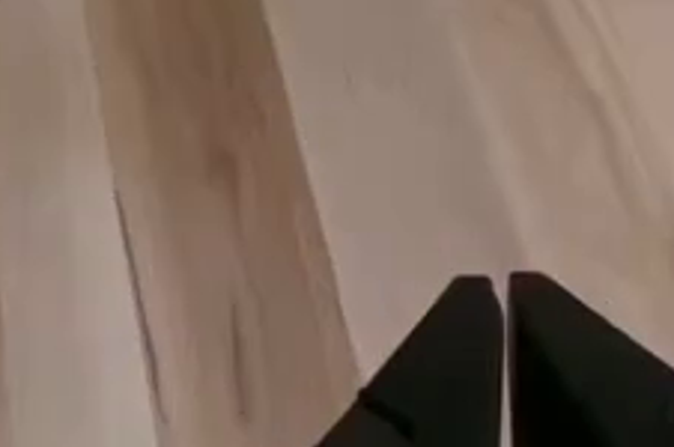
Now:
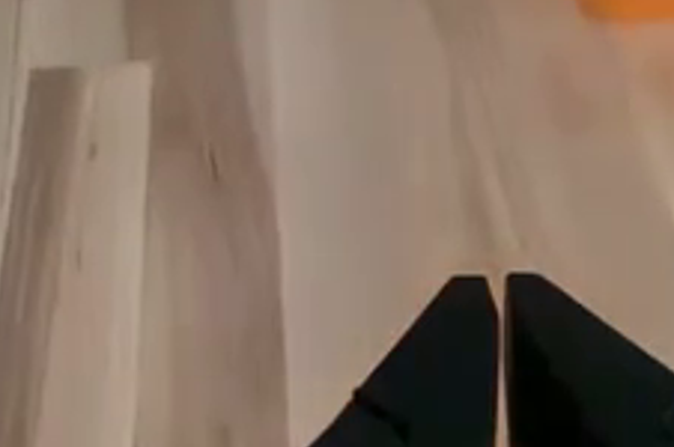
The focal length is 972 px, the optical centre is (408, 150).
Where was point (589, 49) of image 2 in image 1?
out of view
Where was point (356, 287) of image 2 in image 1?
out of view
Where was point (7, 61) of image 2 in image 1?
out of view
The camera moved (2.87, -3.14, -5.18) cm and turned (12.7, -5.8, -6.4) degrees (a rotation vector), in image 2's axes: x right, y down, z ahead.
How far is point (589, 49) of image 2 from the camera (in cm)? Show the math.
In image 1: out of view, so can't triangulate
Estimated depth: about 38.1 cm
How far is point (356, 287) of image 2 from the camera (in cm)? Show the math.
In image 1: out of view, so can't triangulate
Estimated depth: about 31.1 cm
